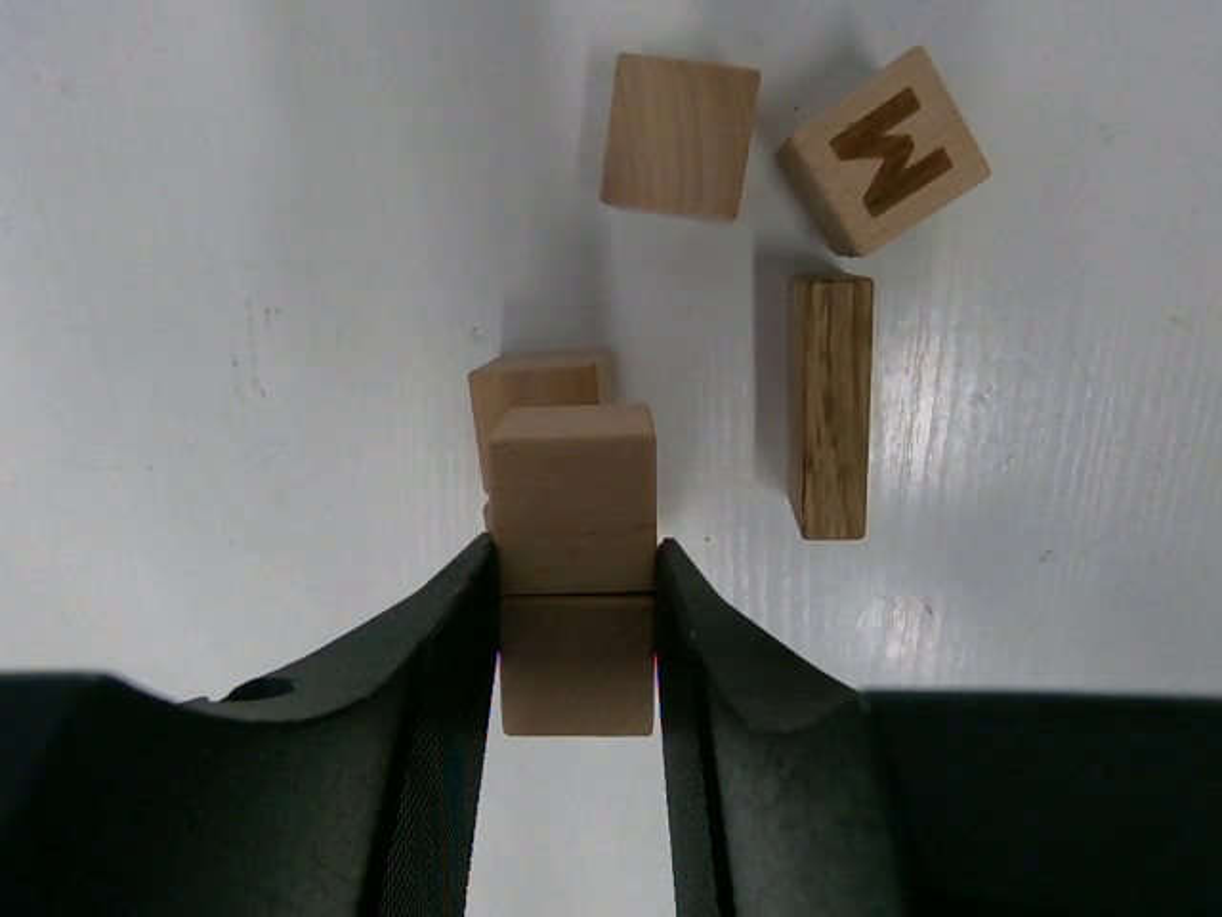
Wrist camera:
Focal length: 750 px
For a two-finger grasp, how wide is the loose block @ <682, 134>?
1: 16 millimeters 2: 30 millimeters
2
